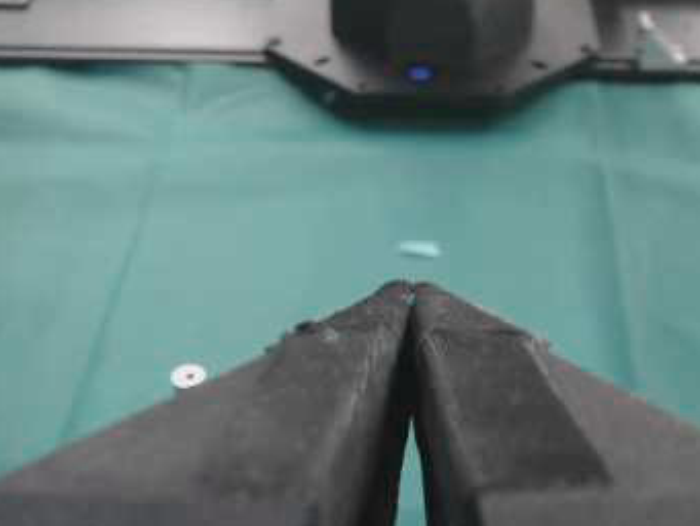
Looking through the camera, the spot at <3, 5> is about 810 millimeters away.
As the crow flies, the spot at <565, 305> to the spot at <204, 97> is 252 millimeters.
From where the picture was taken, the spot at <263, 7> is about 823 millimeters away.
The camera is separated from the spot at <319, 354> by 95 millimeters.
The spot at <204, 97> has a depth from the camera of 720 millimeters.
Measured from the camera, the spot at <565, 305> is 576 millimeters away.
